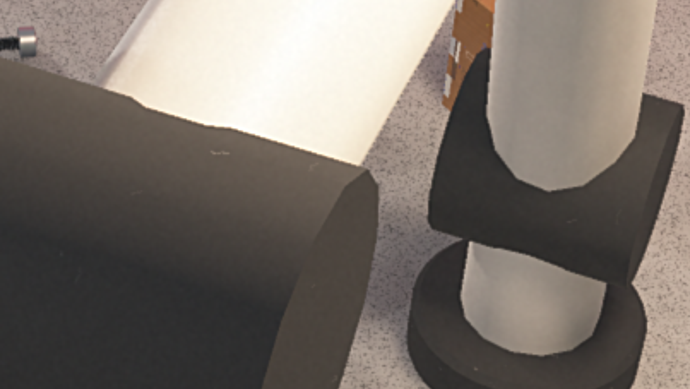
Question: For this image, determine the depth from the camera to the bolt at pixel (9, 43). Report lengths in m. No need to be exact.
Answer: 1.5

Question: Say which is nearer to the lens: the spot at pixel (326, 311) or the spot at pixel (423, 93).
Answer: spot at pixel (326, 311)

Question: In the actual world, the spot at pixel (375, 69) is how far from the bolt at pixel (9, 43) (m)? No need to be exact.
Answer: 0.9

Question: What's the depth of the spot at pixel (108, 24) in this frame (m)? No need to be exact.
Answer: 1.5

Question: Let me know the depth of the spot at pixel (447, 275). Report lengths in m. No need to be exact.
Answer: 1.3

